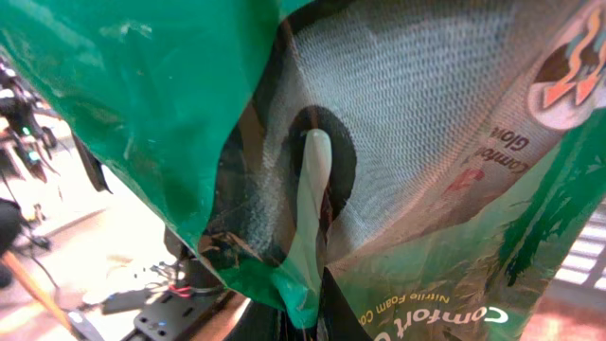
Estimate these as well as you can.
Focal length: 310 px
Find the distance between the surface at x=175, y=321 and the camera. It's roughly 360 mm from the lens.
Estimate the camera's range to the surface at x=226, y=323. The depth is 384 mm.
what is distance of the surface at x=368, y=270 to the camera Estimated at 100 mm.
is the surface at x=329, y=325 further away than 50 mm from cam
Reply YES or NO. YES.
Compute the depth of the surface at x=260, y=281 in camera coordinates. It's about 68 mm away.
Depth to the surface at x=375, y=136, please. It's 74 mm away.
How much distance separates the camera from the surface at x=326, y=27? Looks like 62 mm.
